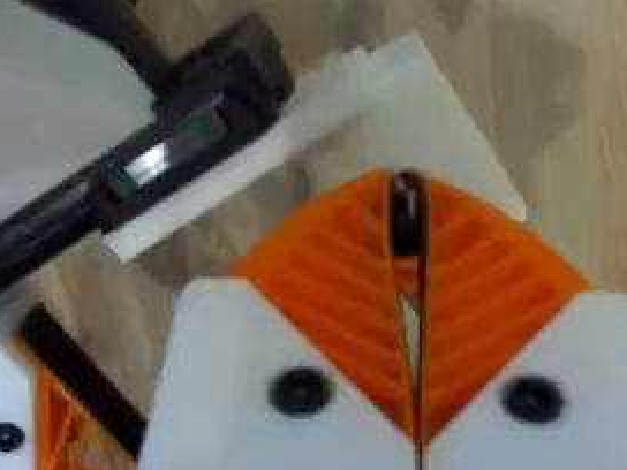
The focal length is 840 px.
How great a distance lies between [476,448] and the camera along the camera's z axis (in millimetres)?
127

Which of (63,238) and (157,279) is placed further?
(157,279)

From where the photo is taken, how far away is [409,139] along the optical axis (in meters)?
0.20

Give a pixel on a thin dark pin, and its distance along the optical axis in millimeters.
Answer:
[406, 210], 180 millimeters

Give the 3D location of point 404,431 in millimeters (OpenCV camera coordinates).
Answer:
(15, 32, 139)

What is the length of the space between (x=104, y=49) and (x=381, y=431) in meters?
0.10

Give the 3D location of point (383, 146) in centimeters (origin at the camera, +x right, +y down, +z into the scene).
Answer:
(1.7, -2.2, 20.2)

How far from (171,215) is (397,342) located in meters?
0.07

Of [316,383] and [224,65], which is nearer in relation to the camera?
[316,383]

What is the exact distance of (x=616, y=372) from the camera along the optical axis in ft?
0.46

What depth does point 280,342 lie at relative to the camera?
0.15 m

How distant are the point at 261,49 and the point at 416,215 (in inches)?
2.39

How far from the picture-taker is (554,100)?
372 millimetres

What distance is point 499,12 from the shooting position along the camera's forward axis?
1.178 feet

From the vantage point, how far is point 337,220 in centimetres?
17.9

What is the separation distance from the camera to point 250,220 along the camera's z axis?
0.41m

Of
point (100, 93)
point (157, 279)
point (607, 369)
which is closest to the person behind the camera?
point (607, 369)

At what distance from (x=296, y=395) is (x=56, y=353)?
0.425 feet
